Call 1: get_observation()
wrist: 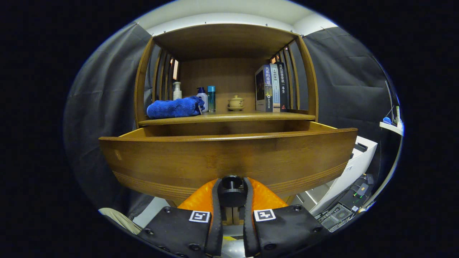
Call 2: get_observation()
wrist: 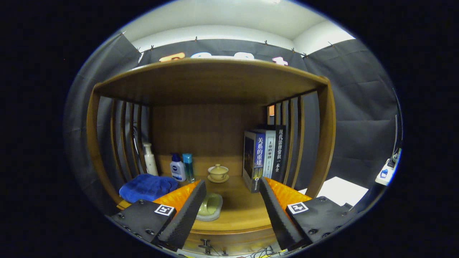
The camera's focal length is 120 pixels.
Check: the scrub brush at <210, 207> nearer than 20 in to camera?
Yes.
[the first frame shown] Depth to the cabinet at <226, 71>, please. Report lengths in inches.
22.3 in.
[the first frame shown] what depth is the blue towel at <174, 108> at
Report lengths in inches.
11.8 in.
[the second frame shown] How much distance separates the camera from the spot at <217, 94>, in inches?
13.8 in.
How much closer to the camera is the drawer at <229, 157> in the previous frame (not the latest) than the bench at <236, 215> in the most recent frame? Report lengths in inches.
4.1 in.
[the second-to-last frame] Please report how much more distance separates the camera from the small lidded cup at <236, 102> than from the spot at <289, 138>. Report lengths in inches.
15.6 in.
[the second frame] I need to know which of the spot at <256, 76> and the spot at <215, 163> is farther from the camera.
The spot at <215, 163>.
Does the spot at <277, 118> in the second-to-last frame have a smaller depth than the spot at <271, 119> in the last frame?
Yes.
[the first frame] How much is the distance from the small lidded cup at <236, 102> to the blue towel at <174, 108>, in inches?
12.2 in.
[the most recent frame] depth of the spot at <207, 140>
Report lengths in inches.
19.7 in.
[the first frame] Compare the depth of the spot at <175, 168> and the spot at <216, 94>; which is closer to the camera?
The spot at <175, 168>.
